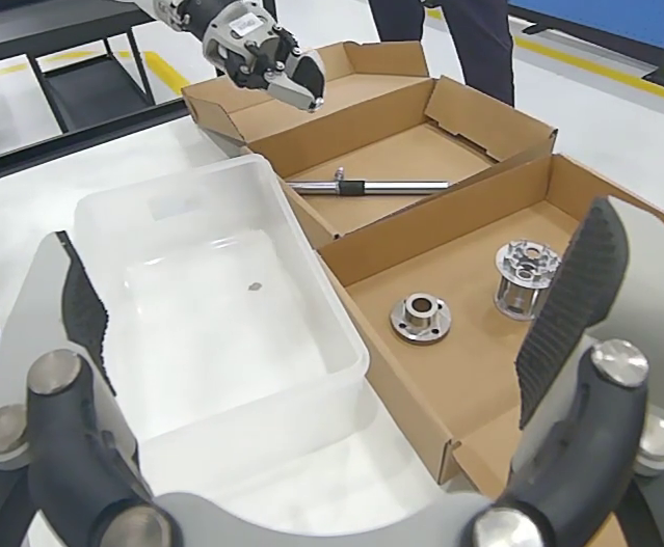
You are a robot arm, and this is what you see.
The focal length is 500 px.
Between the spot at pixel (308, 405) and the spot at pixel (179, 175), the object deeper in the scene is the spot at pixel (179, 175).
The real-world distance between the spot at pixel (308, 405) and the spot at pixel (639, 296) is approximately 291 millimeters.
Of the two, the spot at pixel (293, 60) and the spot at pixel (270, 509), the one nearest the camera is the spot at pixel (270, 509).
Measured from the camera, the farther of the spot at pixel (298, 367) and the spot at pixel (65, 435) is the spot at pixel (298, 367).
